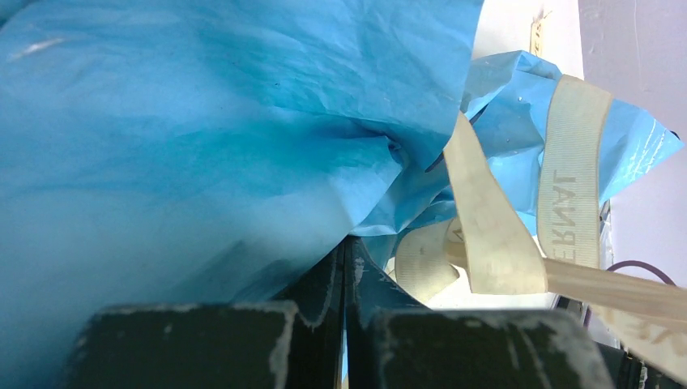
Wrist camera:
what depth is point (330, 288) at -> about 8.6 centimetres
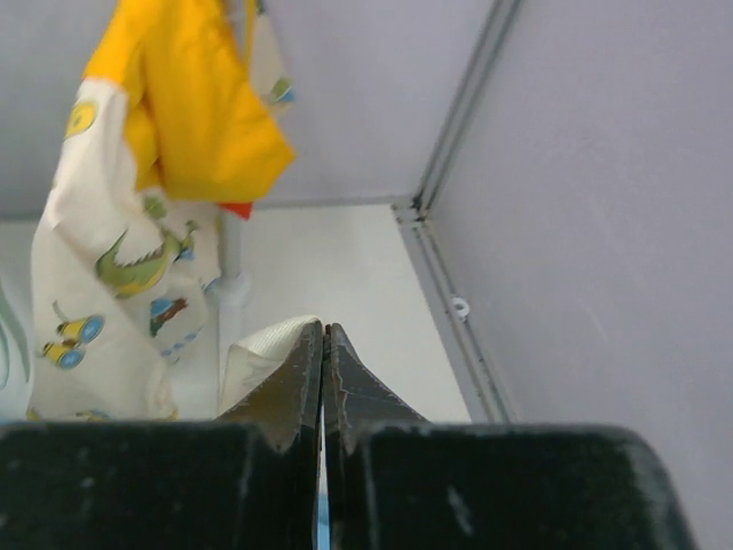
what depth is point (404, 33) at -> about 62.0 centimetres
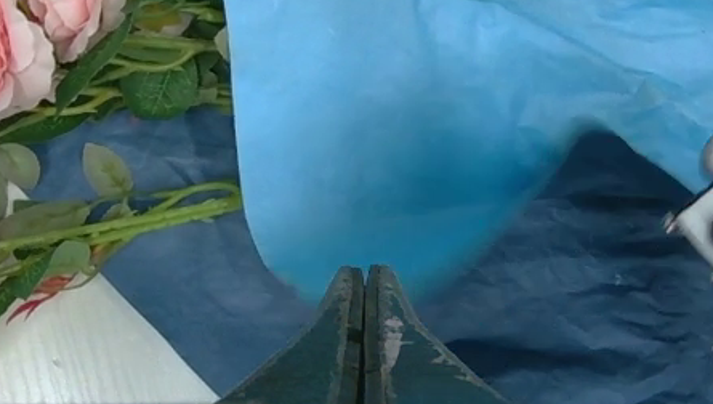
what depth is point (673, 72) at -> about 36.2 centimetres
